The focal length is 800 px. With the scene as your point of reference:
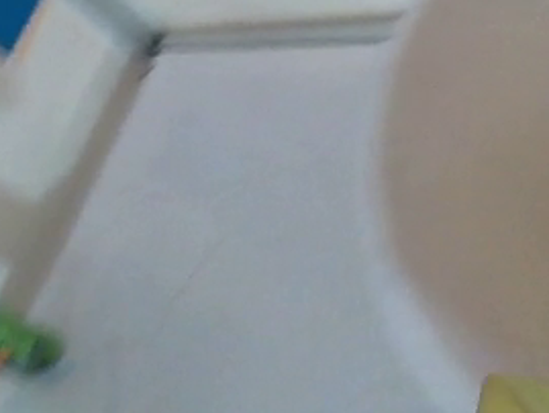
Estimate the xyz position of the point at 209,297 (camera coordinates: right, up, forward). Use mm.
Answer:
(-57, -77, 703)

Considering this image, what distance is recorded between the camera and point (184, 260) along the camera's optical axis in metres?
0.741

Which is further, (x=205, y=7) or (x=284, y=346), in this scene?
(x=205, y=7)

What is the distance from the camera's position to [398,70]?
11.64 inches

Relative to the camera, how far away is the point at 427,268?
276mm

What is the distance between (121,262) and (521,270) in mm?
495

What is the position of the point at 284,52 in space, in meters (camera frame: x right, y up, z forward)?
(0.010, 0.155, 0.800)

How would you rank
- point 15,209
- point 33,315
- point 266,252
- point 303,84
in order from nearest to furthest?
point 266,252 < point 303,84 < point 33,315 < point 15,209

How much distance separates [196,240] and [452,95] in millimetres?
453

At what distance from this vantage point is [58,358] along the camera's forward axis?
30.04 inches

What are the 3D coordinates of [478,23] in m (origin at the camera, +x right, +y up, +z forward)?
(0.081, 0.073, 0.319)

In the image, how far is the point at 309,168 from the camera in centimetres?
71.0

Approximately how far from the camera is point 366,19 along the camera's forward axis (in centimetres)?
76.1

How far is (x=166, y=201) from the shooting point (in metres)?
0.792

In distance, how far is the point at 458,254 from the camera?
0.317 meters

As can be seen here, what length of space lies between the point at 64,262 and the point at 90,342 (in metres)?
0.113

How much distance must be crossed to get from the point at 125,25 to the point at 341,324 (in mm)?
495

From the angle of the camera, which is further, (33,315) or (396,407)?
(33,315)

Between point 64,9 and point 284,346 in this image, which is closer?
point 284,346

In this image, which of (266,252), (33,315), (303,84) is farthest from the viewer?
(33,315)

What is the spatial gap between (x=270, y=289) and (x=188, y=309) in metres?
0.085

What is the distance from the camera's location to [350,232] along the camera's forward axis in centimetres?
65.6

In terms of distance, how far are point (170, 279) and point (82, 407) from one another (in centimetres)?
13.6
